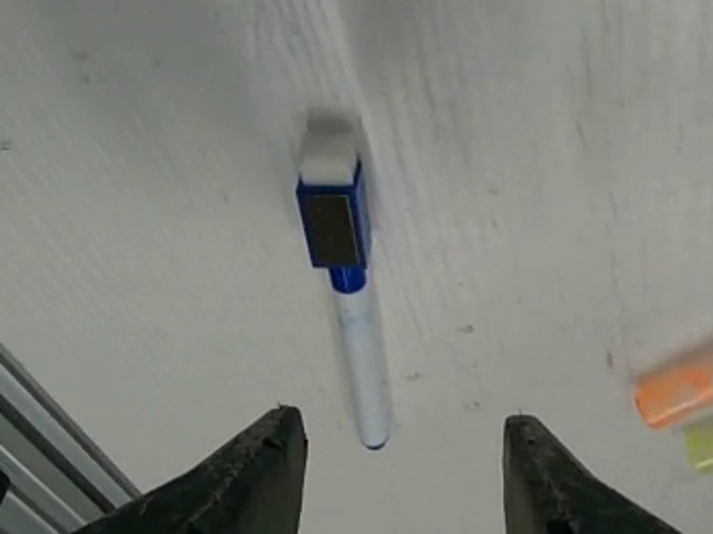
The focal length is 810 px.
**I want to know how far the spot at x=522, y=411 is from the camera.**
Around 23.7 centimeters

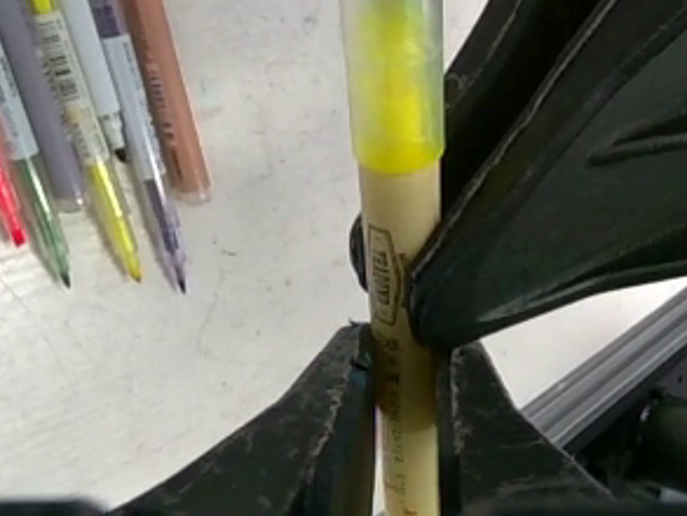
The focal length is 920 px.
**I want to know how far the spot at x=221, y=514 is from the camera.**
Around 7.7 centimeters

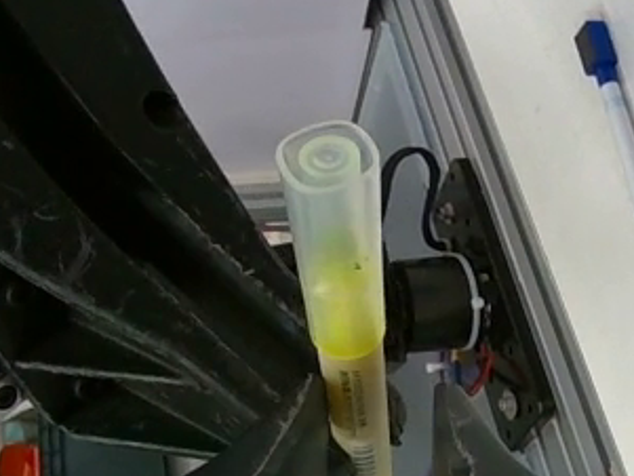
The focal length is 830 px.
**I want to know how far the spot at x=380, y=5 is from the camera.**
Around 74.1 centimeters

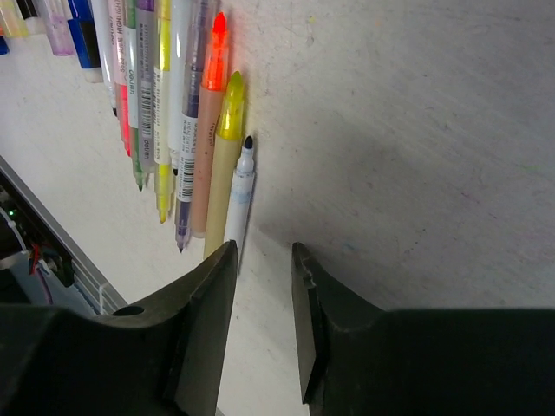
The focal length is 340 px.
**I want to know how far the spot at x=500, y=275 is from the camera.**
Around 10.1 centimeters

